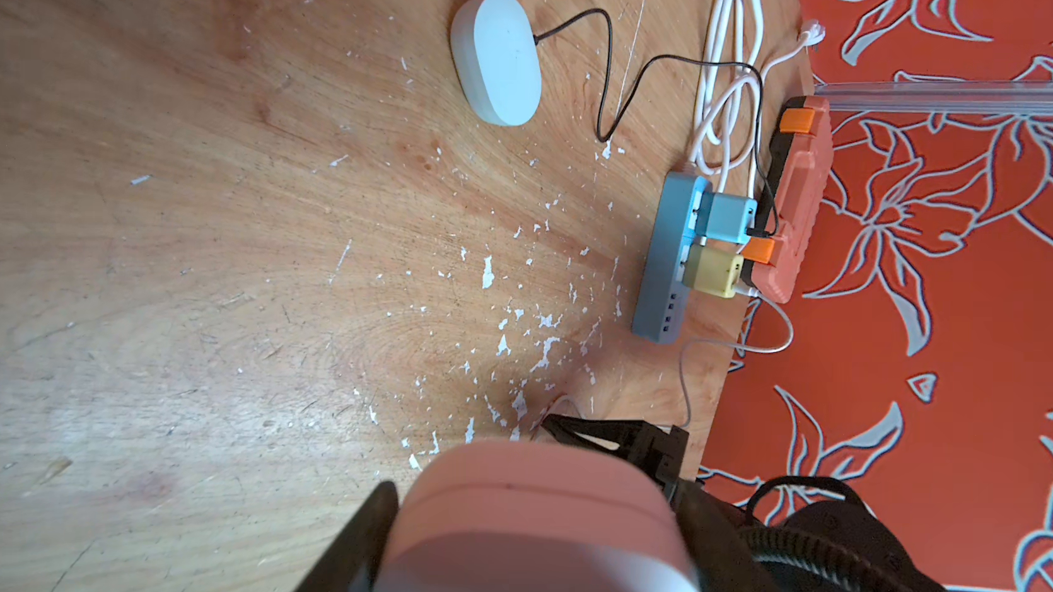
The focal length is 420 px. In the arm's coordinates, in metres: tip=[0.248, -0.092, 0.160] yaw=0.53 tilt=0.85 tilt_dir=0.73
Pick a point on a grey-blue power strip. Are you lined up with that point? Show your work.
Grey-blue power strip: at (656, 277)
Going straight down, the gripper lands at: (290, 314)
Offset right in the image ≈ 0.316 m
Offset up in the image ≈ -0.064 m (as if seen from straight overhead; perspective puts the point's pixel above the landing spot)
Image right, in the arm's axes = (cos(yaw), sin(yaw)) = (cos(0.53), sin(0.53)) = (0.863, 0.506)
Image up, in the arm's axes = (-sin(yaw), cos(yaw)) = (-0.506, 0.863)
Move = offset right × image right + offset up × image up = 0.316 × (0.863, 0.506) + (-0.064) × (-0.506, 0.863) = (0.305, 0.105) m
Target = tip + move = (0.248, -0.092) + (0.305, 0.105) = (0.553, 0.013) m
Distance to move = √(0.305² + 0.105²) = 0.323 m
Lined up (within 0.02 m)? 0.323 ≥ 0.02, so no
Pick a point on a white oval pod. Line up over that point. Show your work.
White oval pod: at (499, 53)
Going straight down, the gripper lands at: (290, 314)
Offset right in the image ≈ 0.103 m
Offset up in the image ≈ 0.104 m
Image right, in the arm's axes = (cos(yaw), sin(yaw)) = (cos(0.53), sin(0.53)) = (0.863, 0.506)
Image up, in the arm's axes = (-sin(yaw), cos(yaw)) = (-0.506, 0.863)
Move = offset right × image right + offset up × image up = 0.103 × (0.863, 0.506) + 0.104 × (-0.506, 0.863) = (0.036, 0.142) m
Target = tip + move = (0.248, -0.092) + (0.036, 0.142) = (0.284, 0.050) m
Distance to move = √(0.036² + 0.142²) = 0.146 m
Lined up already (within 0.02 m)? 0.146 ≥ 0.02, so no
